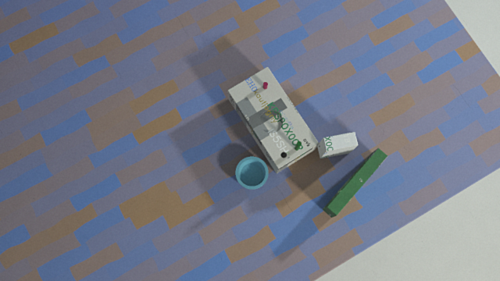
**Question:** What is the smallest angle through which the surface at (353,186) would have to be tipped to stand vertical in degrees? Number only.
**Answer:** 90

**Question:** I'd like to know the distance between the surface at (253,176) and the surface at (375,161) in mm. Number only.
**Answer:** 195

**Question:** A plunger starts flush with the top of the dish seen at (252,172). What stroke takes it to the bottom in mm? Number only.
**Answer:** 17

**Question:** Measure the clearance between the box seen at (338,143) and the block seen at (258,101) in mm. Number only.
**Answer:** 5

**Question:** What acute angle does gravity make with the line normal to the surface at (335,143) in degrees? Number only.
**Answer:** 0

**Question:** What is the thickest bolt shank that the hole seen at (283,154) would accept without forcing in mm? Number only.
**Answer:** 10

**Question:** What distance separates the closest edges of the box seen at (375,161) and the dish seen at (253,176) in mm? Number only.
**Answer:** 101

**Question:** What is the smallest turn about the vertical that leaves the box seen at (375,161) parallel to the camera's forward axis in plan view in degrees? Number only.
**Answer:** 40

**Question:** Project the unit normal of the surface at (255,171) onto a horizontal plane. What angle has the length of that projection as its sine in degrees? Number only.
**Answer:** 0

